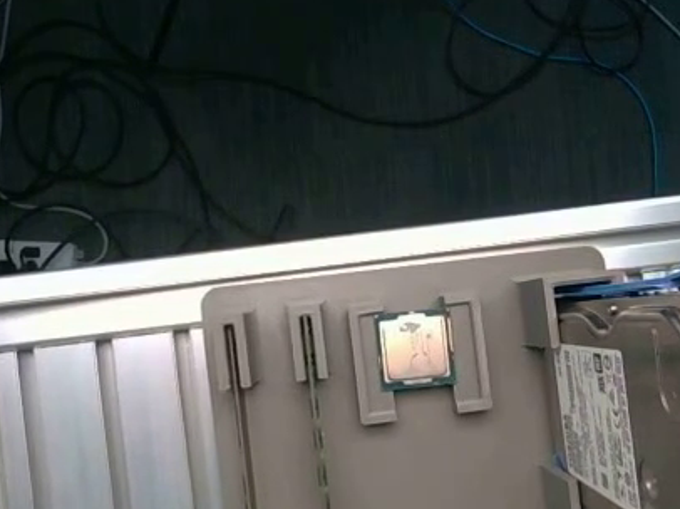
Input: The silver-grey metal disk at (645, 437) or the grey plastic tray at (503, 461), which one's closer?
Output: the silver-grey metal disk
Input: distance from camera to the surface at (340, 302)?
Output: 335 mm
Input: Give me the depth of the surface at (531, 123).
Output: 1173 mm
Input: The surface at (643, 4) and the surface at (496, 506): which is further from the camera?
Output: the surface at (643, 4)
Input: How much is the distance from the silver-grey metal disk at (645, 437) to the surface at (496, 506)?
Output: 123 mm
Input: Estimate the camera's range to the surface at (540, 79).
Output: 1180 mm
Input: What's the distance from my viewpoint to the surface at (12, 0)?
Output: 1207 mm
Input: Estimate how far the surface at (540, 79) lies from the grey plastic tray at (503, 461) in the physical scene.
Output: 987 mm
